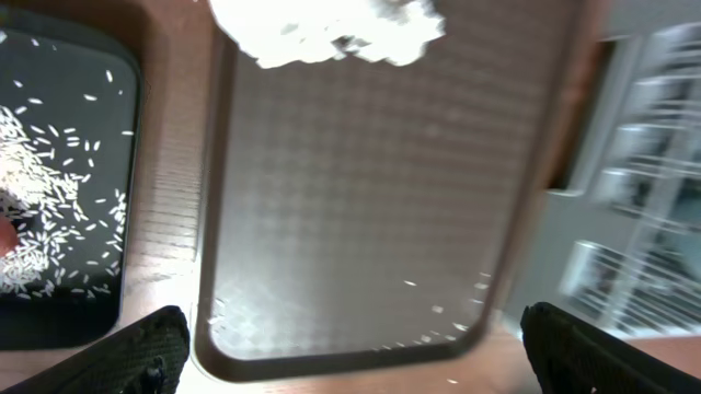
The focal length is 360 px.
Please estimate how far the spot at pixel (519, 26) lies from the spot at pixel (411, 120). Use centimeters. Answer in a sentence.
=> They're about 12.8 cm apart.
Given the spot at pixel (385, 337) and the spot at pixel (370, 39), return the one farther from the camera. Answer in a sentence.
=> My answer is the spot at pixel (385, 337).
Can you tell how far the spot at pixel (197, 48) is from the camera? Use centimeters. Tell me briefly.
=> Close to 22.6 cm.
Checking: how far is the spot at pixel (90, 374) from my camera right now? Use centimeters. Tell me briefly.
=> Maybe 6.4 cm.
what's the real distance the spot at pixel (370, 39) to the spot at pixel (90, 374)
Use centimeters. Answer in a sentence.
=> I get 24.2 cm.
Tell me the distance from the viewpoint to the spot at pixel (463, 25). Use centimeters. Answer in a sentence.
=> Its depth is about 28.6 cm.
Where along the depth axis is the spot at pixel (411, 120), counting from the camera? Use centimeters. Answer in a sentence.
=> That's 29.4 cm.
